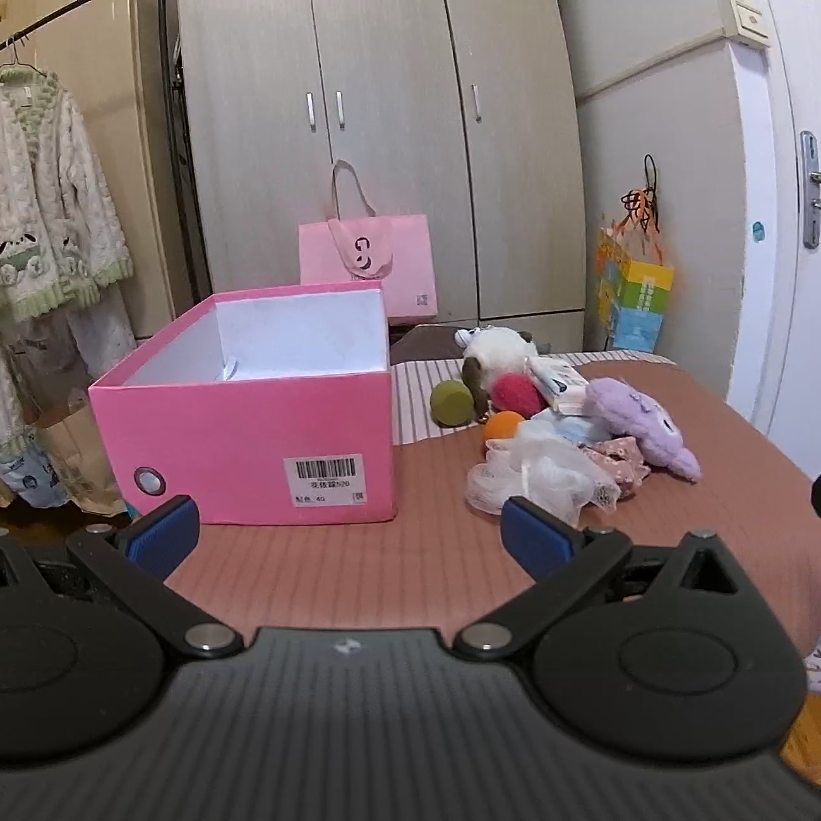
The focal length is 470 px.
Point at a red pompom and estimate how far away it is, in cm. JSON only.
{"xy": [513, 391], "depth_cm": 41.0}
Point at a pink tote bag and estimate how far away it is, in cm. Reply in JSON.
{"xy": [387, 249], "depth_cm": 106.8}
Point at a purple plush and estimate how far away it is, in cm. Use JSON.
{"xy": [629, 412], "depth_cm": 30.5}
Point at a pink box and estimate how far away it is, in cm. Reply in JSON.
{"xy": [257, 408], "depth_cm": 28.0}
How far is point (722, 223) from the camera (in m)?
0.599
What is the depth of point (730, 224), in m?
0.574
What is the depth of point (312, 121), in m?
1.033
